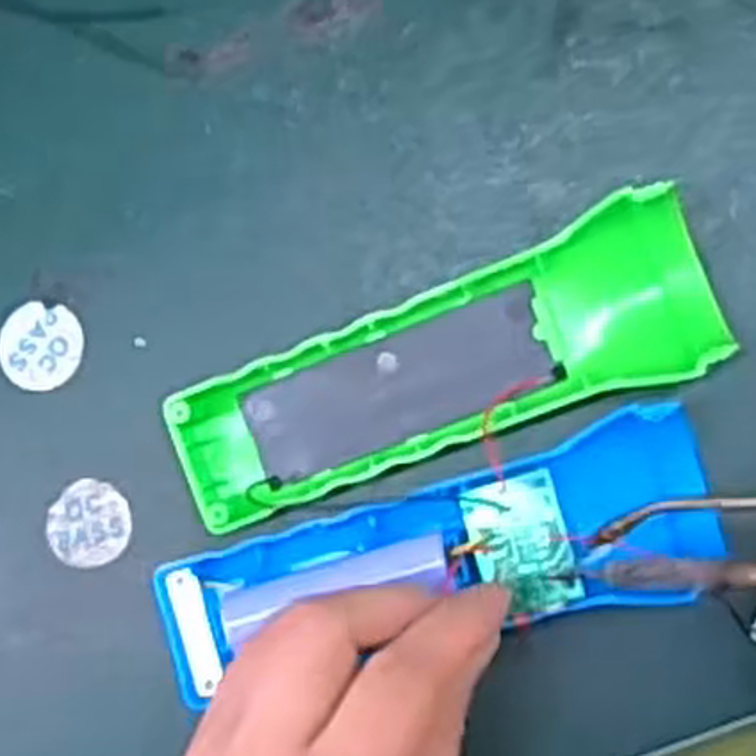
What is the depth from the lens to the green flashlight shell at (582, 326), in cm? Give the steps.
Opposite edges: (185, 475), (703, 264)
Actual span across the line of sight ≈ 15.8 cm
Apparent span = √((703 − 185)² + (475 − 264)²) = 559 px
Focal length ≈ 1290 px
Distance from the camera = focal length × actual span / apparent span = 1290 × 15.8 / 559 = 36.5 cm
